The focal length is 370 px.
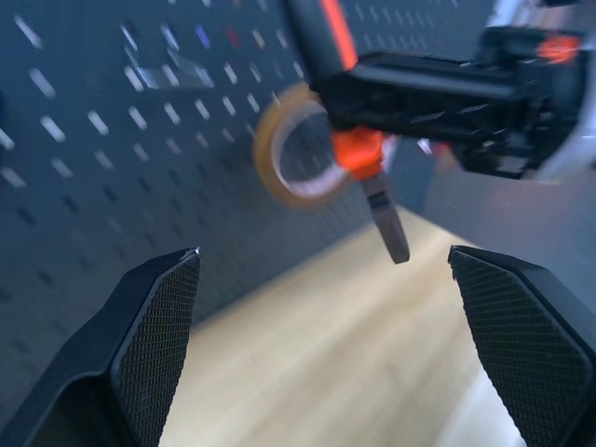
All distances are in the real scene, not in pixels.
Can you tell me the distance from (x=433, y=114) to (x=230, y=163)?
174 millimetres

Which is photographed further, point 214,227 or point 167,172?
point 214,227

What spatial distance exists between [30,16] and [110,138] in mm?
65

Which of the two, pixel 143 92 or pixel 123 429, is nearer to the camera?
pixel 123 429

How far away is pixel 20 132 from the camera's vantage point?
178mm

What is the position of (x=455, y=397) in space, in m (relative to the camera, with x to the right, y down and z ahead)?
(0.155, 0.169, 0.356)

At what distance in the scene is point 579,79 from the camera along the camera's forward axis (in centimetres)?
12.9

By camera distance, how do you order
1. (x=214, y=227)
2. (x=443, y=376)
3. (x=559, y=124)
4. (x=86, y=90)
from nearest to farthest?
1. (x=559, y=124)
2. (x=86, y=90)
3. (x=214, y=227)
4. (x=443, y=376)

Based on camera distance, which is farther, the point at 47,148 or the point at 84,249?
the point at 84,249

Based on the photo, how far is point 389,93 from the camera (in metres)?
0.139

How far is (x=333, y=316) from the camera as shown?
423 mm

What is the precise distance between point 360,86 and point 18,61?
0.156 m

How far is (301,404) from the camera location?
332 mm

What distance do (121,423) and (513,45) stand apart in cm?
17.9

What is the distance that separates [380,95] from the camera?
0.140 m

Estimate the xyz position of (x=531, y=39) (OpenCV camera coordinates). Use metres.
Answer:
(0.093, -0.074, 0.143)

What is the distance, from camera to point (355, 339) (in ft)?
1.306

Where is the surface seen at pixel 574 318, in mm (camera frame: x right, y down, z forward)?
(49, 17, 64)

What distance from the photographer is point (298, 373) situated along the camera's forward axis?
35.7 cm

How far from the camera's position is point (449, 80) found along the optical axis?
0.445 feet

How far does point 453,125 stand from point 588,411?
0.110 m

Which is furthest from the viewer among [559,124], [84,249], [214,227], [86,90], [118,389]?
[214,227]

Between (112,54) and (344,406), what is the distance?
32.7 cm
